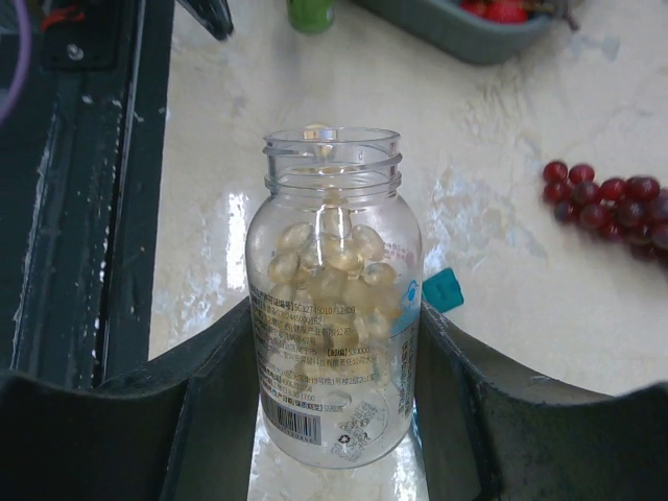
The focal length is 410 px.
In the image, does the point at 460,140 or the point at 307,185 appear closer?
the point at 307,185

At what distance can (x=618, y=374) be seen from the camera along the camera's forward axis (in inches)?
12.81

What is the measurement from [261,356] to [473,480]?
6.4 cm

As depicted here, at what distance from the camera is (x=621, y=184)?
0.326m

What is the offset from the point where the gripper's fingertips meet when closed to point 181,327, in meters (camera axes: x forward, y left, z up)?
(0.185, 0.130, -0.039)

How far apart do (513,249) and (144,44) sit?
1.368 ft

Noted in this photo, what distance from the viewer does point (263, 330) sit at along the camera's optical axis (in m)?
0.112

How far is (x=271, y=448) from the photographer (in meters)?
0.308

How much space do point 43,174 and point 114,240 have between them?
0.094 meters

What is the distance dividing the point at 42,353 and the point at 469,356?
1.168 ft

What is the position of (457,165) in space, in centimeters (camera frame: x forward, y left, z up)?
(38.0, -10.7, 8.5)

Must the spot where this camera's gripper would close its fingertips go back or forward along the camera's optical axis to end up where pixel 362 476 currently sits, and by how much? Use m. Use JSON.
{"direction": "forward", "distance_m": 0.153}

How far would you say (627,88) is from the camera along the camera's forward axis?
40.8cm

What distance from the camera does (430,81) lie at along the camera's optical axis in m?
0.408

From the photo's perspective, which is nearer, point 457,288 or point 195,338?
point 195,338

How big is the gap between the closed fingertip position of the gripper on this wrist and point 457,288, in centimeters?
15.8

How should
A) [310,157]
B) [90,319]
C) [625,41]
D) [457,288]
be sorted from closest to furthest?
[310,157]
[457,288]
[90,319]
[625,41]

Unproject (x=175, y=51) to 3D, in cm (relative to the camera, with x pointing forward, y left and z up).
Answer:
(41.7, 17.1, 21.0)

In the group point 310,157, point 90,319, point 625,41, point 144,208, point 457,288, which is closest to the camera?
point 310,157

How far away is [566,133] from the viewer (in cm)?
39.2

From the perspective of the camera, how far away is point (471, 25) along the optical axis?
13.88 inches

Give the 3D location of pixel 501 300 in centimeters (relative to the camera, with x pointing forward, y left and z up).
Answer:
(34.3, -13.3, -3.6)

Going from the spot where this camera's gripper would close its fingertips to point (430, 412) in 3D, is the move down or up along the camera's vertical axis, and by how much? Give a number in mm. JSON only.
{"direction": "down", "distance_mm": 25}

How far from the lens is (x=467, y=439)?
0.265ft

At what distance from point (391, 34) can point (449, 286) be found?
0.286 metres

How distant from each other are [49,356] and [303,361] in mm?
314
